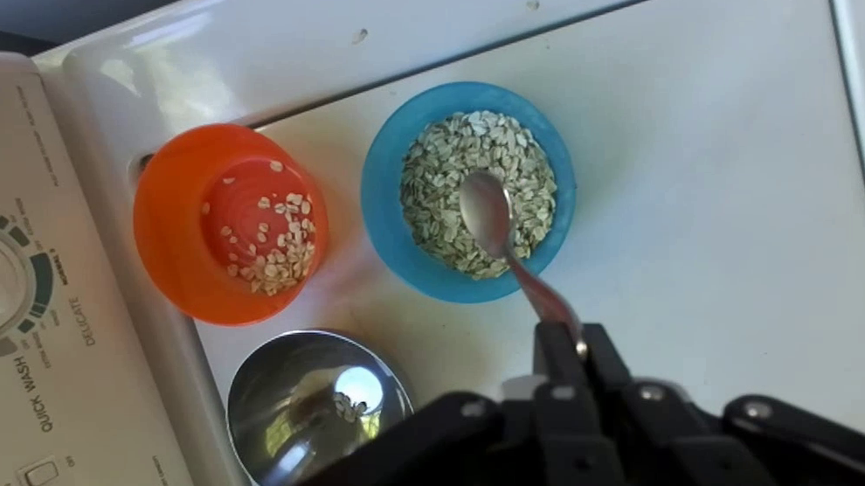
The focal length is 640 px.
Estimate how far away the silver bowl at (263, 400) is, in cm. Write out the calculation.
Real span ≈ 10.0 cm
Opposite edges: (232, 444), (377, 356)
Span in pixels = √((377 - 232)² + (444 - 356)²) = 170 px
Depth = focal length · real span / span in pixels = 640 · 10.0 / 170 = 37.6 cm
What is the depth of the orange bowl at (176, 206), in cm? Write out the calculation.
Real span ≈ 11.5 cm
Opposite edges: (161, 292), (291, 157)
Span in pixels = √((291 - 161)² + (292 - 157)²) = 187 px
Depth = focal length · real span / span in pixels = 640 · 11.5 / 187 = 39.4 cm
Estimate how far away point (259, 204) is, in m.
0.416
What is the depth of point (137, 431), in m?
0.423
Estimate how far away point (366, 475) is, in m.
0.101
